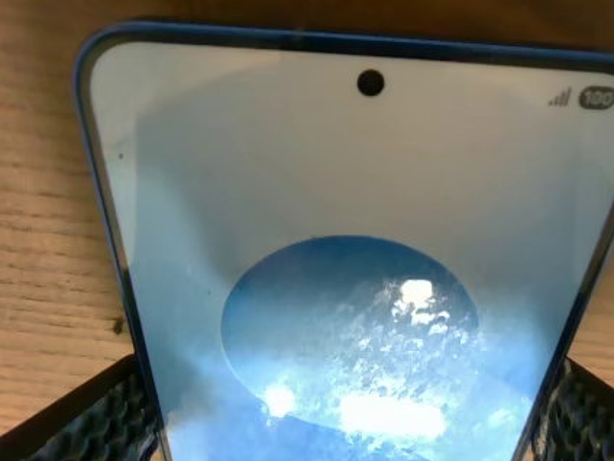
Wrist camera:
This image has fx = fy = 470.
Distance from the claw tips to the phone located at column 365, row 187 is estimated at 4.8 centimeters.
